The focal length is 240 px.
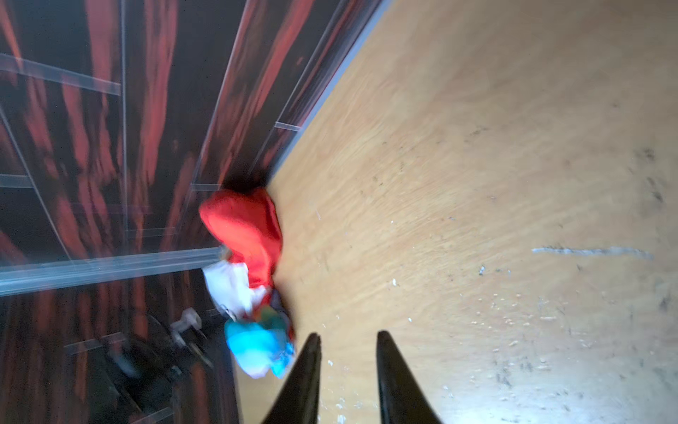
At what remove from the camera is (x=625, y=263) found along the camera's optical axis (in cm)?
16.8

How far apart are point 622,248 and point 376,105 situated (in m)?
0.28

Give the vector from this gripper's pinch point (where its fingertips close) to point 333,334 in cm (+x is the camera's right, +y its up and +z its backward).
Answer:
(-1.9, -15.0, -31.2)

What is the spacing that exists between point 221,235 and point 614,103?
1.880 feet

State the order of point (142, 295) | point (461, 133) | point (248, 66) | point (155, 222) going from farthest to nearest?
point (142, 295)
point (155, 222)
point (248, 66)
point (461, 133)

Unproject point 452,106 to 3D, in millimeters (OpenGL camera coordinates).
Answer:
(116, 105, -256)

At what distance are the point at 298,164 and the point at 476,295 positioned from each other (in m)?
0.38

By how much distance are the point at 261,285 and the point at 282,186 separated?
0.22 meters

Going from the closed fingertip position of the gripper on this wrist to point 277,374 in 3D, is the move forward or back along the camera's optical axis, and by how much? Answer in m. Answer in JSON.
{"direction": "back", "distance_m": 0.023}

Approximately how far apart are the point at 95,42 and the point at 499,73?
435mm

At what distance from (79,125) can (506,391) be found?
61.0 cm

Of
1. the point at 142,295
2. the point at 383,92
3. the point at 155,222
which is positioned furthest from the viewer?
the point at 142,295

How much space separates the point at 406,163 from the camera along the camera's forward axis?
11.78 inches

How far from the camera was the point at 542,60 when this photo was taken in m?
0.20

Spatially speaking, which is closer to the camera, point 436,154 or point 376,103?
point 436,154

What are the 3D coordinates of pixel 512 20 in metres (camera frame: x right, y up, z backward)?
(0.152, 0.162, -0.217)

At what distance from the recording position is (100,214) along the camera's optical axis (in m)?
0.52

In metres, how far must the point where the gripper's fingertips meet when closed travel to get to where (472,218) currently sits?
0.20

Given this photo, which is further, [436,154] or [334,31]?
[334,31]

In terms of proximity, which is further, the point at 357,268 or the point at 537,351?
the point at 357,268

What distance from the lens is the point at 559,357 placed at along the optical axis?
0.638 feet

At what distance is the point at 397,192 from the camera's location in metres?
0.31

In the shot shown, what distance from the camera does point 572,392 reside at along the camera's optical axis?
18.9cm

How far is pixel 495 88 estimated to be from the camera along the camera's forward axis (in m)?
0.23

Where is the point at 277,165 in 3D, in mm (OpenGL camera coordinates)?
(-162, 100, -568)

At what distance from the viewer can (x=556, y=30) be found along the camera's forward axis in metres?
0.20

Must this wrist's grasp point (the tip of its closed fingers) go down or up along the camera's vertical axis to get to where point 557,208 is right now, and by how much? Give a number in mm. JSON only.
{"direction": "up", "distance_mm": 51}
